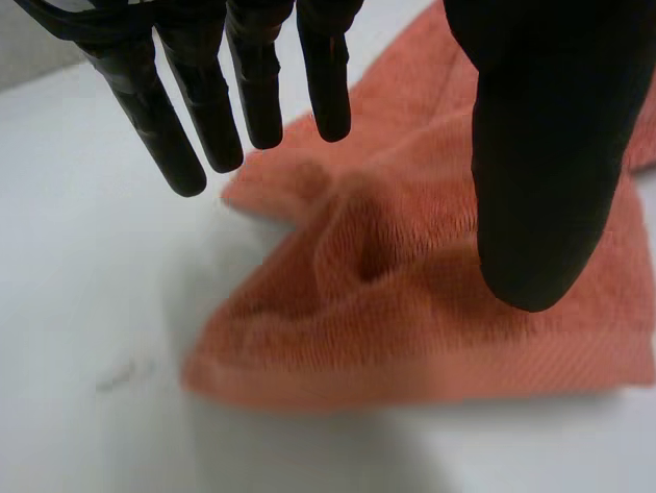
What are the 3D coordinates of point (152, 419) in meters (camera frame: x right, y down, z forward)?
(-0.066, 0.065, 0.152)

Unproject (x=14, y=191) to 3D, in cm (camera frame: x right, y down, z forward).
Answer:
(-25.0, -4.4, 32.4)

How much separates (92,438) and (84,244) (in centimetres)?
13.2

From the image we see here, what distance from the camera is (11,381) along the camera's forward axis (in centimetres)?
18.3

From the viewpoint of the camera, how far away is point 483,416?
12.8cm

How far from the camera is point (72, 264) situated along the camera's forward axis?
236 millimetres

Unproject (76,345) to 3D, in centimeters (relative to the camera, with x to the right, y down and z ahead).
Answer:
(-11.7, 4.6, 18.9)

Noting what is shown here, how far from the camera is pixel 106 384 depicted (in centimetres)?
16.9

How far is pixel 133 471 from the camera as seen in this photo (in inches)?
5.52

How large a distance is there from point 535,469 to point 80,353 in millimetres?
187

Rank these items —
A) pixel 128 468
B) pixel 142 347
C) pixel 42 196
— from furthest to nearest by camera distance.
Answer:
pixel 42 196 → pixel 142 347 → pixel 128 468

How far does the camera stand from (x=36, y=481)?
0.147 meters

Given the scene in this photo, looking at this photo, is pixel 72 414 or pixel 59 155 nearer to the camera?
pixel 72 414

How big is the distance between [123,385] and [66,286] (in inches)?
3.51

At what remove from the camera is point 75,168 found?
326 millimetres

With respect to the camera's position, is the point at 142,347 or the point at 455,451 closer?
the point at 455,451

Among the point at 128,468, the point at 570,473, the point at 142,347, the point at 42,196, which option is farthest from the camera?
the point at 42,196

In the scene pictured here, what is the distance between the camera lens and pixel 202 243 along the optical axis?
0.720 ft

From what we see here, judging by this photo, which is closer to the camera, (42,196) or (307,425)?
(307,425)

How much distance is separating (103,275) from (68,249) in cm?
4.7

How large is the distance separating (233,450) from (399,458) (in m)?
0.055

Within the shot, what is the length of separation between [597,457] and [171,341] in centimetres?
16.0

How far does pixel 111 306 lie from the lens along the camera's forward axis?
0.661ft
